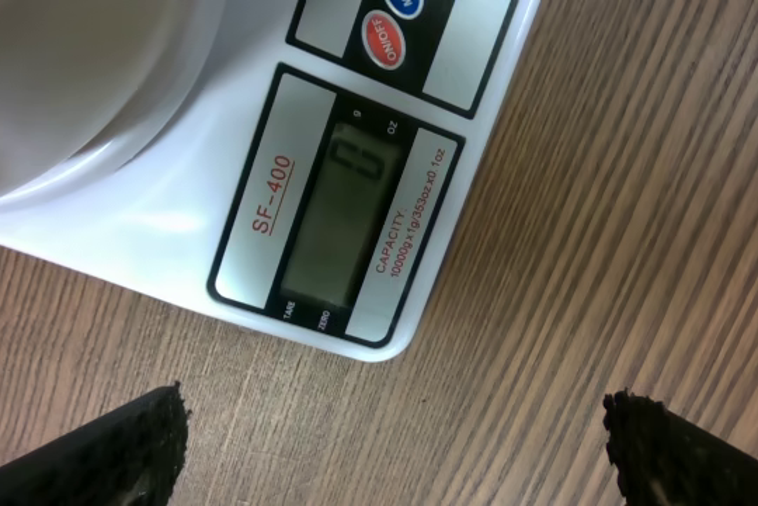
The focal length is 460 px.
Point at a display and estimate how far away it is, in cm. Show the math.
Pixel: (361, 160)
Edges: (315, 300), (371, 135)
Apparent size = √((371 - 315)² + (300 - 135)²) = 174 px
Actual size ≈ 5.0 cm
Depth = focal length × actual size / apparent size = 460 × 5.0 / 174 = 13.2 cm
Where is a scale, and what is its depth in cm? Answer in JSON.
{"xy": [274, 218], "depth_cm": 12.8}
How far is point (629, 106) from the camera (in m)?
0.148
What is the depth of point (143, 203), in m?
0.123
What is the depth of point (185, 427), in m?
0.098
